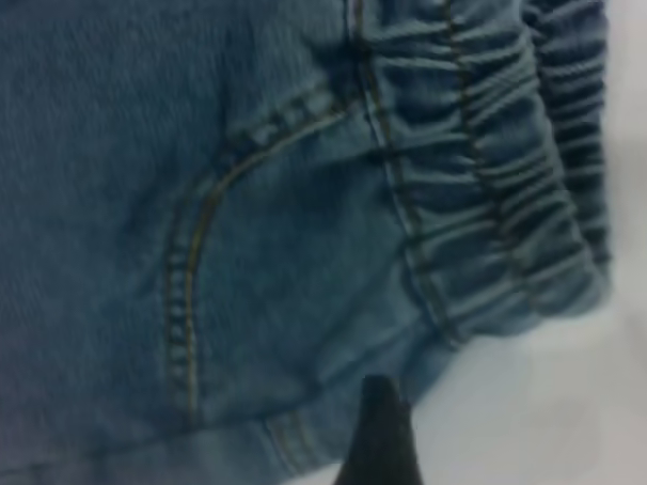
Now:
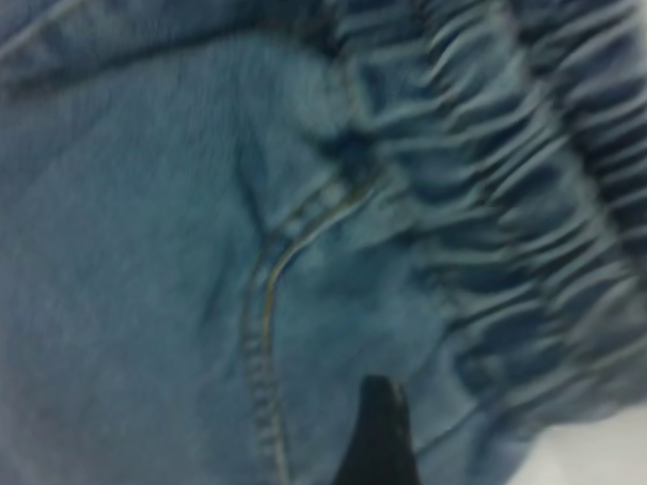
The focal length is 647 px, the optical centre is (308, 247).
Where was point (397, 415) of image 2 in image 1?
on the gripper
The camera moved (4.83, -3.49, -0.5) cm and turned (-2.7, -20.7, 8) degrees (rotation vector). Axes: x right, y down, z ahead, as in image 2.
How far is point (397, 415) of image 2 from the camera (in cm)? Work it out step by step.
Match in image 1: it moves with the camera, so can't triangulate
Estimated depth ~ 10.3 cm
